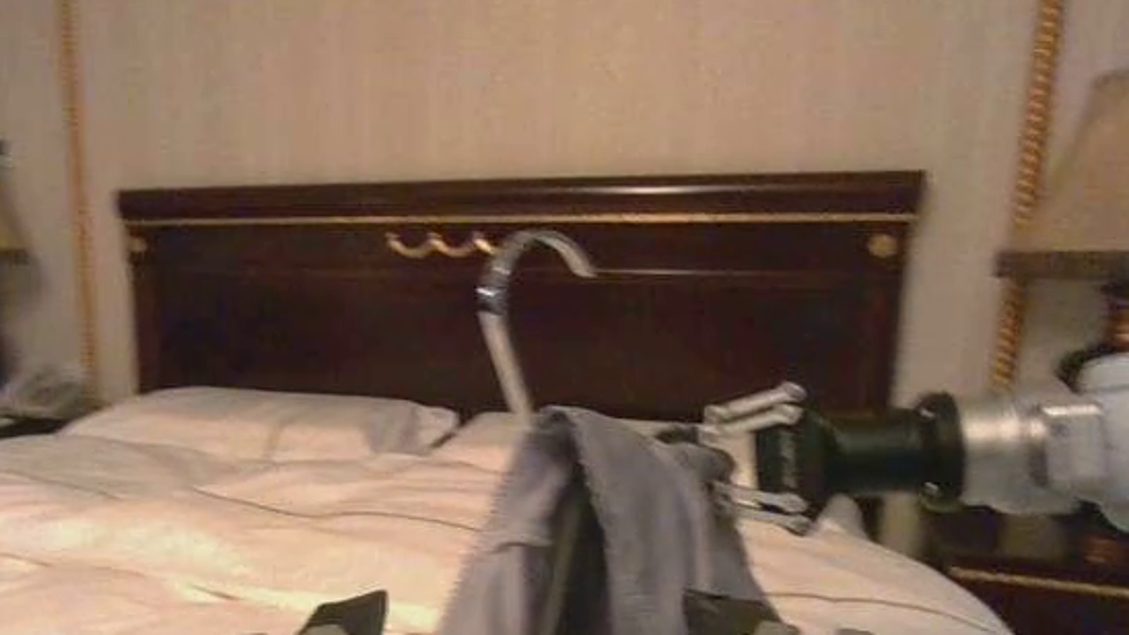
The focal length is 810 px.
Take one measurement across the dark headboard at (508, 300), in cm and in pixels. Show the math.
Actual size ≈ 188.8 cm
Edges: (136, 308), (899, 292)
Size in the image = √((899 − 136)² + (308 − 292)²) = 763 px
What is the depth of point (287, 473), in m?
1.244
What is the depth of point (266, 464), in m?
1.285
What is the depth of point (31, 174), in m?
2.361
